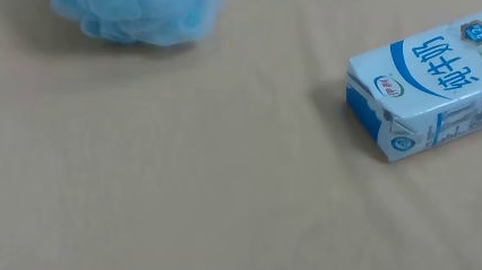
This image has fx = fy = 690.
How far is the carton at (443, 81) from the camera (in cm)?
45.6
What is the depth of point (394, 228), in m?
0.42
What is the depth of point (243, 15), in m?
0.53
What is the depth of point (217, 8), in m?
0.54
